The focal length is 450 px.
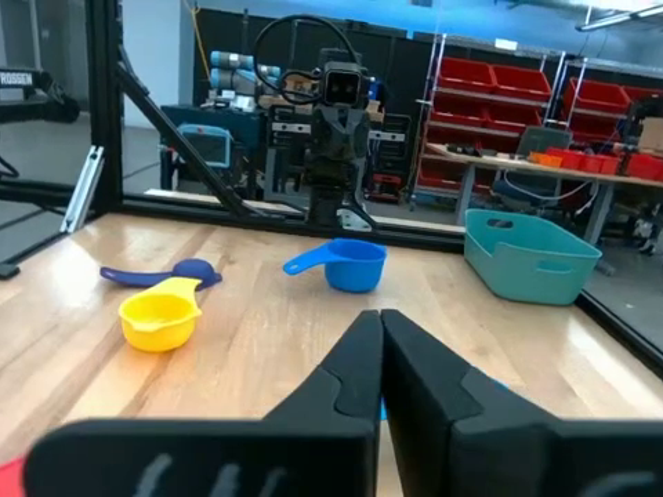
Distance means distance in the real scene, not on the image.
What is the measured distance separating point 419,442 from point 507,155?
12.086 ft

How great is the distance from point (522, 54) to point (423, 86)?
1035mm

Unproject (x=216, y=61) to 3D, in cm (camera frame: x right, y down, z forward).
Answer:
(-66.4, -107.6, 257.2)

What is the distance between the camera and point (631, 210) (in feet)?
11.600

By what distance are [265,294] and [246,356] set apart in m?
0.129

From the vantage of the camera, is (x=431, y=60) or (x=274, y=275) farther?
(x=431, y=60)

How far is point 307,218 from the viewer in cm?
75.9

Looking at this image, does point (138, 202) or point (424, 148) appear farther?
point (424, 148)

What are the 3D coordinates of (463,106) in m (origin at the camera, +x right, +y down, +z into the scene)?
(1.148, -1.232, 3.888)

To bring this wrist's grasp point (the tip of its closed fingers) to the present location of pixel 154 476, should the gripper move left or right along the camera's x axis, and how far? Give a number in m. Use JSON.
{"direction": "left", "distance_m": 0.026}

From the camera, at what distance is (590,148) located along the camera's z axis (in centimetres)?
346.0

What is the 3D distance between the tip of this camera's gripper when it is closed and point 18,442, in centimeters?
29.1

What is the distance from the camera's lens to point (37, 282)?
482mm

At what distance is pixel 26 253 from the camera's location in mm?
544

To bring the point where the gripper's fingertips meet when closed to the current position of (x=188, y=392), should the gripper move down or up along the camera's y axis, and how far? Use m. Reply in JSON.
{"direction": "down", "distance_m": 0.093}

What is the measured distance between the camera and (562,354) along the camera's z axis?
0.482 metres

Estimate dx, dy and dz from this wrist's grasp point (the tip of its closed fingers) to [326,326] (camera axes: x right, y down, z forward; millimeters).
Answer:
(-16, 64, 366)

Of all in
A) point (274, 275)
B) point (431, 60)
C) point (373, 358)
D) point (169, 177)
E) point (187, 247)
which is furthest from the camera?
point (431, 60)

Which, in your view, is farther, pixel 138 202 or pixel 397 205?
pixel 397 205

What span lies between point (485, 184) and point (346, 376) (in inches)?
152.75

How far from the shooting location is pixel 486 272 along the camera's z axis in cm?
62.3

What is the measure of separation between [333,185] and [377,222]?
0.105 m

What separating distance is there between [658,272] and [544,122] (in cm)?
156.5

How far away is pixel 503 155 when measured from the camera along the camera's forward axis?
338.8cm

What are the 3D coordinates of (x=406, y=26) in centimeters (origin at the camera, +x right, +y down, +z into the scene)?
(69.1, -203.7, 410.3)

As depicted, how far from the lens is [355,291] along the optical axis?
56.2 cm

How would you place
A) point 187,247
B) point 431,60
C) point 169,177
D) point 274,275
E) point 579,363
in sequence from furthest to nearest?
1. point 431,60
2. point 169,177
3. point 187,247
4. point 274,275
5. point 579,363
